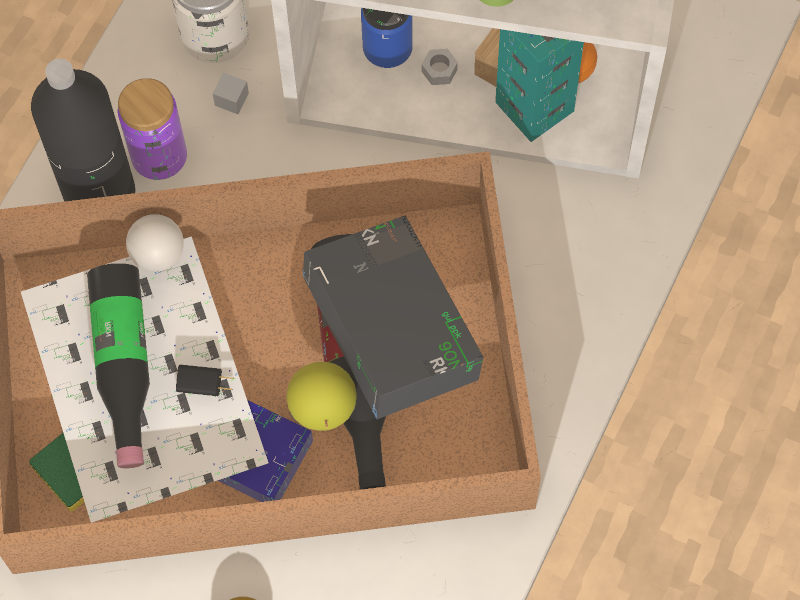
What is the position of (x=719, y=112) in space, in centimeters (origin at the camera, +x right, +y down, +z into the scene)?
(39.4, -23.1, 265.7)

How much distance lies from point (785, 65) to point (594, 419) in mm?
1089

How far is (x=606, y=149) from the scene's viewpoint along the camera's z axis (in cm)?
262.1

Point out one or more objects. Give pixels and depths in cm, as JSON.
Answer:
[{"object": "ball", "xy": [154, 242], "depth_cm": 247.8}, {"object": "charger", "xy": [199, 380], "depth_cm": 245.7}]

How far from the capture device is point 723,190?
331.4 cm

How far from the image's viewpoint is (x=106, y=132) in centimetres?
242.8

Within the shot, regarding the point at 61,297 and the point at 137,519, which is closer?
the point at 137,519

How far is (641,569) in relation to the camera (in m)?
3.092

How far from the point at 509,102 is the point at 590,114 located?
108 millimetres

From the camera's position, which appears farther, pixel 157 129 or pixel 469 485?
pixel 157 129

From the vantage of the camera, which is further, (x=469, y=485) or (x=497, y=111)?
(x=497, y=111)

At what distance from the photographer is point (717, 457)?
3.153 m

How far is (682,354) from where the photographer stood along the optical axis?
3.214 metres

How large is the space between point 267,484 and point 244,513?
0.099 metres

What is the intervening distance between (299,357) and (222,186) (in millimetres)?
222

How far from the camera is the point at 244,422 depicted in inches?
96.96

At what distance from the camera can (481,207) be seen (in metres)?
2.575

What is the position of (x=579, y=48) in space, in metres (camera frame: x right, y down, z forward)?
(0.207, -0.290, 2.485)
